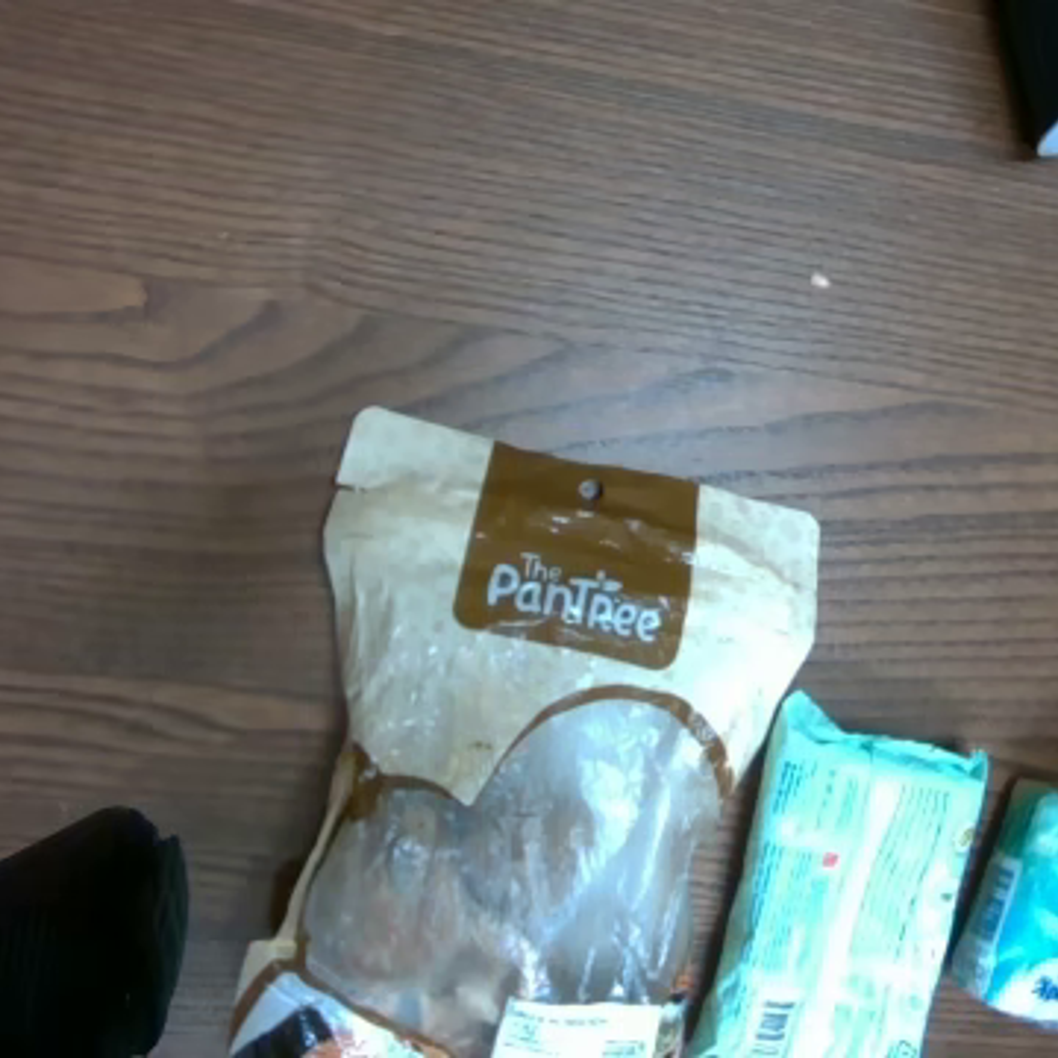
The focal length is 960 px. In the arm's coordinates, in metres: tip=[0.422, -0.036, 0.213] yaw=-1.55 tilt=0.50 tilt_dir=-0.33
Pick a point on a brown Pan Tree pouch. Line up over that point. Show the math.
Brown Pan Tree pouch: pixel (580, 601)
Where the gripper would land: (508, 653)
Error right in the image ≈ 0.021 m
Error up in the image ≈ 0.016 m
Image right, in the arm's axes = (cos(yaw), sin(yaw)) = (cos(-1.55), sin(-1.55)) = (0.021, -1.000)
Image up, in the arm's axes = (-sin(yaw), cos(yaw)) = (1.000, 0.021)
Move = error right * image right + error up * image up = 0.021 * (0.021, -1.000) + 0.016 * (1.000, 0.021) = (0.016, -0.021) m
New position = tip + move = (0.422, -0.036) + (0.016, -0.021) = (0.438, -0.057) m
Distance to move = sqrt(0.016^2 + (-0.021)^2) = 0.026 m
Already lined up (within 0.02 m)? 0.026 >= 0.02, so no
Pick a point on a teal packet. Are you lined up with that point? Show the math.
Teal packet: pixel (841, 915)
Where the gripper would land: (508, 653)
Error right in the image ≈ 0.108 m
Error up in the image ≈ -0.087 m
Image right, in the arm's axes = (cos(yaw), sin(yaw)) = (cos(-1.55), sin(-1.55)) = (0.021, -1.000)
Image up, in the arm's axes = (-sin(yaw), cos(yaw)) = (1.000, 0.021)
Move = error right * image right + error up * image up = 0.108 * (0.021, -1.000) + (-0.087) * (1.000, 0.021) = (-0.085, -0.110) m
New position = tip + move = (0.422, -0.036) + (-0.085, -0.110) = (0.337, -0.146) m
Distance to move = sqrt((-0.085)^2 + (-0.110)^2) = 0.139 m
Lined up (within 0.02 m)? 0.139 >= 0.02, so no
